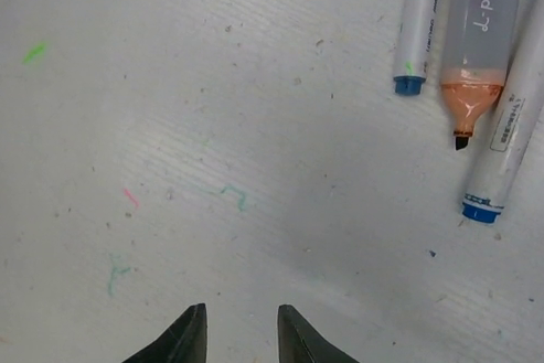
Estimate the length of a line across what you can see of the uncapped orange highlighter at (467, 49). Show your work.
Physical size ≈ 2.4 cm
Edges: (444, 46), (510, 56)
Size in pixels = sqrt((510 - 444)^2 + (56 - 46)^2) = 67 px
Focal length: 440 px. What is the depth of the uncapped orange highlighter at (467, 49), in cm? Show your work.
Depth = focal length * physical size / size in pixels = 440 * 2.4 / 67 = 15.8 cm
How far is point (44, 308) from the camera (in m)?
0.280
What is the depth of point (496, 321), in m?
0.194
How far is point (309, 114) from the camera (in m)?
0.201
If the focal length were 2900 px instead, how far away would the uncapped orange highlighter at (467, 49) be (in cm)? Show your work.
Depth = focal length * physical size / size in pixels = 2900 * 2.4 / 67 = 103.9 cm
